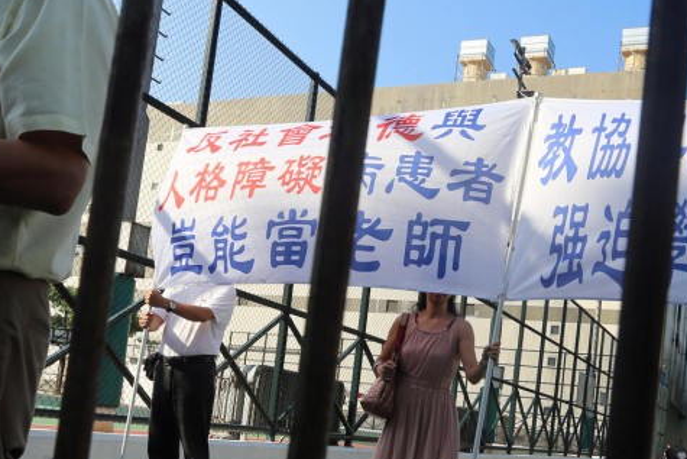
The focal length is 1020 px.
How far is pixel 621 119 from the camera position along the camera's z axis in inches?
188

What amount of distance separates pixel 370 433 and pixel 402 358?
785cm

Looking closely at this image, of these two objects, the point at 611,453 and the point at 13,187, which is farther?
the point at 13,187

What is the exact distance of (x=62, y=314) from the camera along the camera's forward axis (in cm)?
1119

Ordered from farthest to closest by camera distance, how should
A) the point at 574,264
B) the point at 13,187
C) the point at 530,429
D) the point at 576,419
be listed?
1. the point at 576,419
2. the point at 530,429
3. the point at 574,264
4. the point at 13,187

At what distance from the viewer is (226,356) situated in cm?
825

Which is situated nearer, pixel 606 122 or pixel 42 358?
pixel 42 358

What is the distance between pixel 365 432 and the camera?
12.9 meters

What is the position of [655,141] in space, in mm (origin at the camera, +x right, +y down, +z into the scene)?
(205, -58, 669)

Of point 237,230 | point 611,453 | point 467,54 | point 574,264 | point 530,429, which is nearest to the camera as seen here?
point 611,453

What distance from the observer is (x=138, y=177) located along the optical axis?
687 centimetres

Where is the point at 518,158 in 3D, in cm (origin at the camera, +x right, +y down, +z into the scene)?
(83, -33, 481)

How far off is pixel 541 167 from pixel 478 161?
0.30 meters

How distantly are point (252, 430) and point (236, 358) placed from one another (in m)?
0.83

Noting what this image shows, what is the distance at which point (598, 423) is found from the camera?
87.9 feet

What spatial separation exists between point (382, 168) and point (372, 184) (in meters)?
0.11

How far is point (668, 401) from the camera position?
152 feet

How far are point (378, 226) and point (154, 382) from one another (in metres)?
1.89

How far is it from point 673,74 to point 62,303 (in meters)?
8.13

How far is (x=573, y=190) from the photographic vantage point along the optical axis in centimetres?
464

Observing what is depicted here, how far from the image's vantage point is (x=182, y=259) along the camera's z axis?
5.83 meters

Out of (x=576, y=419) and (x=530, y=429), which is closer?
(x=530, y=429)

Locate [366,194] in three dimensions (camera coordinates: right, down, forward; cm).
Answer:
(12, -18, 533)
